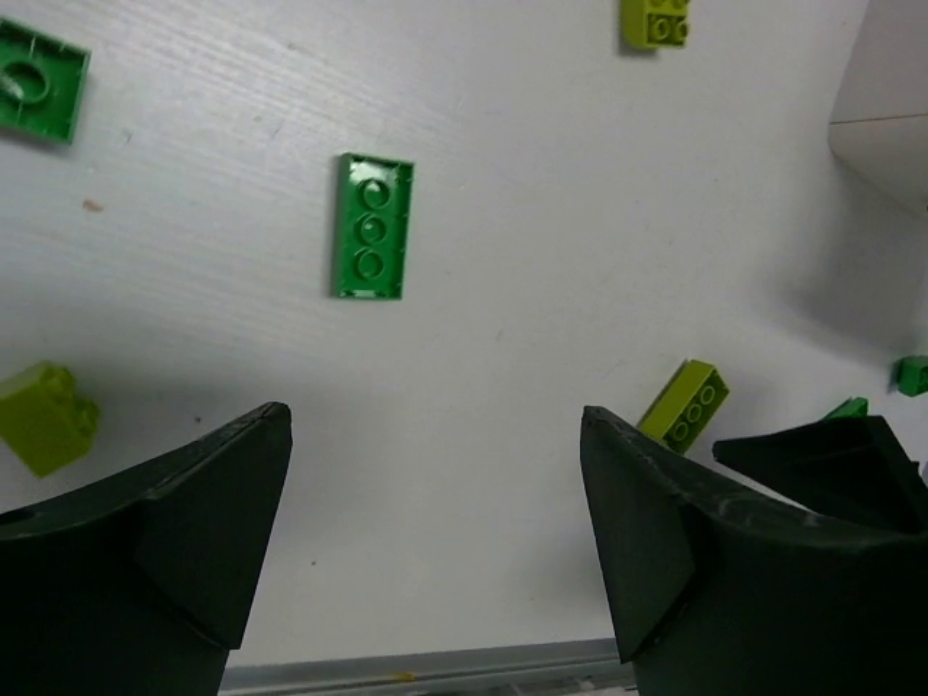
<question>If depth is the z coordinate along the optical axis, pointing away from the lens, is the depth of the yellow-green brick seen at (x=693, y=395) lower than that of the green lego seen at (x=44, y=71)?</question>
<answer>no</answer>
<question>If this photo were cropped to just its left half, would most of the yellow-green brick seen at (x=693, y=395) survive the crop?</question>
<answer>no</answer>
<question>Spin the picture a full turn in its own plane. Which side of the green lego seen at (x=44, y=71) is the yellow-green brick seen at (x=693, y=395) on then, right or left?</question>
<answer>right</answer>
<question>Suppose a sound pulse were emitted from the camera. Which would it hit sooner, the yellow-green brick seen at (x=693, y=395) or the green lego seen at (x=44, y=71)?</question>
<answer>the green lego</answer>
